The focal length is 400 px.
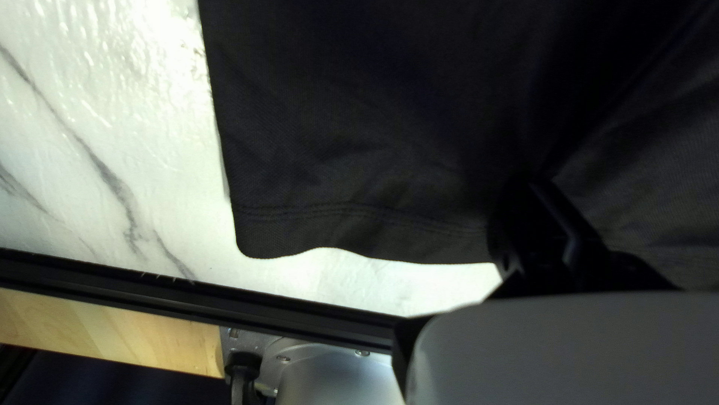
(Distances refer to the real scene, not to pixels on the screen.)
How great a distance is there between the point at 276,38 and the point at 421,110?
0.159ft

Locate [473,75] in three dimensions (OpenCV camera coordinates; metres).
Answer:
(0.034, -0.041, 0.122)

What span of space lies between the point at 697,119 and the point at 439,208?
83mm

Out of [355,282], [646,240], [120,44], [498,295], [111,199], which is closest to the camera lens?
[498,295]

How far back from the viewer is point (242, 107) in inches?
5.30

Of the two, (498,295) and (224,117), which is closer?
(498,295)

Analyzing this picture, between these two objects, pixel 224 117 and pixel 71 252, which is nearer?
pixel 224 117

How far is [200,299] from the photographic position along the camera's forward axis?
22.9 cm

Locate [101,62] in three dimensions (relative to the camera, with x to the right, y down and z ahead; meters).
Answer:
(-0.087, -0.051, 0.138)

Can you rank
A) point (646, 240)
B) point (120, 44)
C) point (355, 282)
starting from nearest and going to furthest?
point (120, 44), point (646, 240), point (355, 282)

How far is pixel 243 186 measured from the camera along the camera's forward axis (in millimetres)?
156

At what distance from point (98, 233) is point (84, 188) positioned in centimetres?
3.2

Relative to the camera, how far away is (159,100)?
0.15 metres

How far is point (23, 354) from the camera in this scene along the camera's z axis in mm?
537

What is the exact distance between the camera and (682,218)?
14.7 cm

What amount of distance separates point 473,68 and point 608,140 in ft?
0.17

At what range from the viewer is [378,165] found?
14.7cm

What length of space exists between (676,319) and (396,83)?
0.09 m

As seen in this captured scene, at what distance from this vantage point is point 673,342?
73 millimetres

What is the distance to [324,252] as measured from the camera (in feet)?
0.66

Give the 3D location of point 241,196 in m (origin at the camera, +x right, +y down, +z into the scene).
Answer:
(-0.046, -0.007, 0.159)

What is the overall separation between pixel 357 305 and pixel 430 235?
85 millimetres
